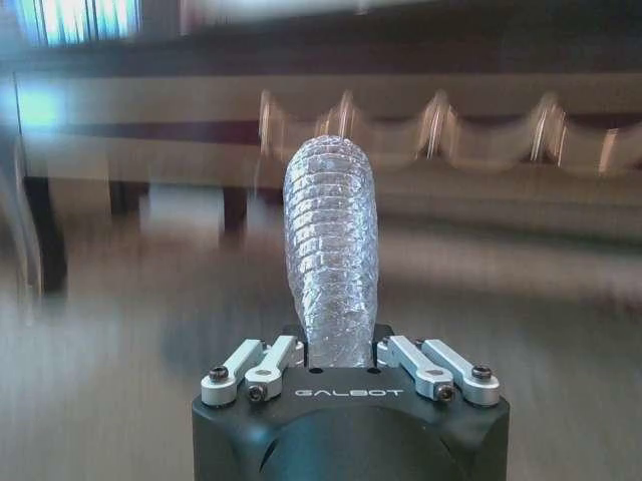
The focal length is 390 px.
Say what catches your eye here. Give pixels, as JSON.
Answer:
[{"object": "clear bottle", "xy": [331, 252]}]

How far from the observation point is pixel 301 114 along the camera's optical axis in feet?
1.377

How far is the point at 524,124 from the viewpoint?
1.153ft

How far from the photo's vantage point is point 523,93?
1.140ft

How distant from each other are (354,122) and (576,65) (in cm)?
19.6

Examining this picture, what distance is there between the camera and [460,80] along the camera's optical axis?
1.183 ft

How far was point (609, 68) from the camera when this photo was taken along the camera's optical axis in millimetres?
323

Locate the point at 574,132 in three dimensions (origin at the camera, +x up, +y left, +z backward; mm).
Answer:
(97, -226, -341)

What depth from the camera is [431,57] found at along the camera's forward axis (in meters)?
0.363

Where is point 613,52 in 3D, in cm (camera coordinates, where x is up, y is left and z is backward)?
(15.6, -24.4, -31.9)

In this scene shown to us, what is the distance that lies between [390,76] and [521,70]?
115mm

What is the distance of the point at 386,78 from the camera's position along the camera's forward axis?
0.381m

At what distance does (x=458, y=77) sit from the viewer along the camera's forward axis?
361 millimetres
